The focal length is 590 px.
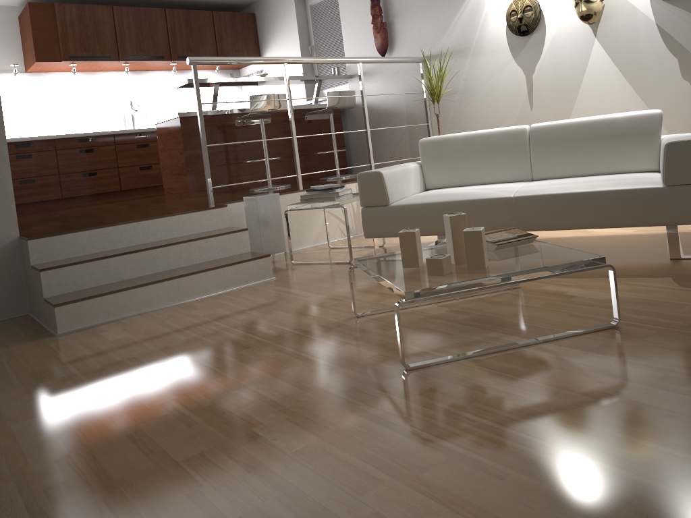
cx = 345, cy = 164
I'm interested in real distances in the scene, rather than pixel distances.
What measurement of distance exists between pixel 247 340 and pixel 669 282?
178 cm

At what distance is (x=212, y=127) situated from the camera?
219 inches

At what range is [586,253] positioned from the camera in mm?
2103

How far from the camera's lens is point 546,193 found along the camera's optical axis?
299cm

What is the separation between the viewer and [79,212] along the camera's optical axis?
5.38 meters

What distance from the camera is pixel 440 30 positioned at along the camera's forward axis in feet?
17.5

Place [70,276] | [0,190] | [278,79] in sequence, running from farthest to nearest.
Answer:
[278,79] > [0,190] > [70,276]

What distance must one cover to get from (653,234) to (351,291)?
2060 millimetres

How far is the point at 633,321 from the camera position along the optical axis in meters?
2.07

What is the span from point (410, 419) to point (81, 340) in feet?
5.89

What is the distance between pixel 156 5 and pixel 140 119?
1.44 m

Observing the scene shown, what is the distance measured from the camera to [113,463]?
59.1 inches

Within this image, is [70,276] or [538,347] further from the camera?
[70,276]

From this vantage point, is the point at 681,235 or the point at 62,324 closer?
the point at 62,324

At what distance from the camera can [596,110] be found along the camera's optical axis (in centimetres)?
425

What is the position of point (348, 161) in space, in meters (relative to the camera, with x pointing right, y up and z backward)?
(0.03, 0.03, -6.62)

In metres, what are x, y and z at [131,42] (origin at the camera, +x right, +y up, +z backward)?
(-2.48, 1.42, -6.84)

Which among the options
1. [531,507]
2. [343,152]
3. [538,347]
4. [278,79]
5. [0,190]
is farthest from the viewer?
[343,152]

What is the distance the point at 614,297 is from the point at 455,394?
76 cm

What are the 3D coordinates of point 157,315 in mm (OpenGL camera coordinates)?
(-951, -767, -2990)

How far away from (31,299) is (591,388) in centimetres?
301

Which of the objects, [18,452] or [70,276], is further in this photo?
[70,276]

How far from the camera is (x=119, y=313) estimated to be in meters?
3.02
